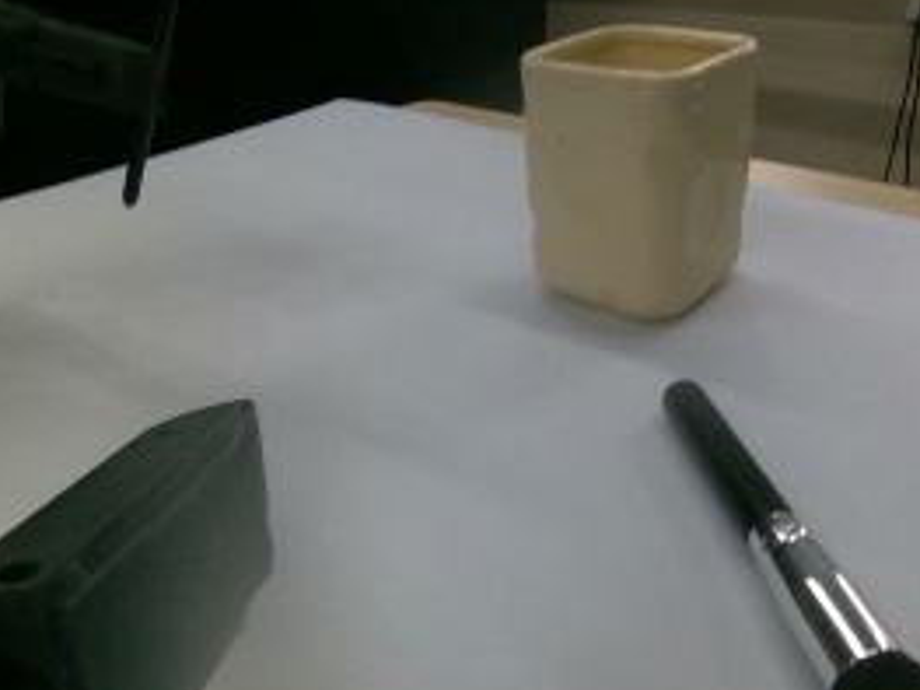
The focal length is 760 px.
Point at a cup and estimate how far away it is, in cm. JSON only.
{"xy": [638, 169], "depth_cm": 29.6}
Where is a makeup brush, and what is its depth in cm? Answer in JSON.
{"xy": [795, 572], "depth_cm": 20.1}
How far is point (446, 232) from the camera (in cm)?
43.7
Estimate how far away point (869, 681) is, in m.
0.167
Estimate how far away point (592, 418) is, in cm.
28.7
